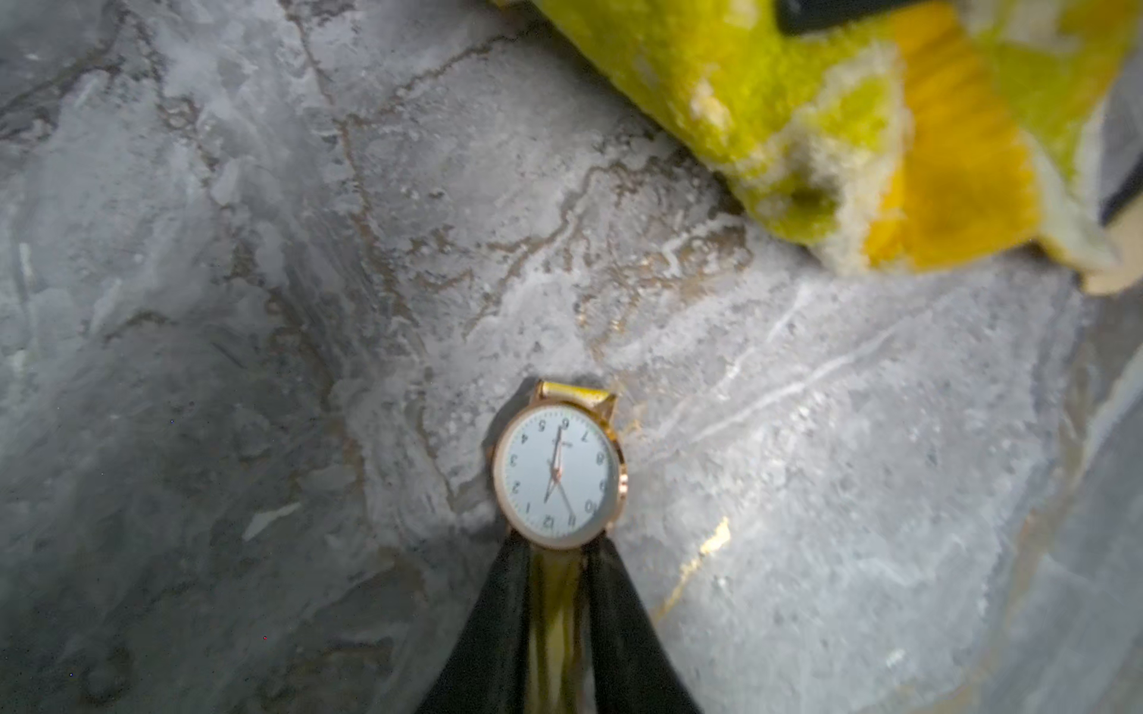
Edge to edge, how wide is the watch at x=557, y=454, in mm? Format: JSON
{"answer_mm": 29}
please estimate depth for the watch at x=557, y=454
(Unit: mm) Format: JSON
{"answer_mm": 88}
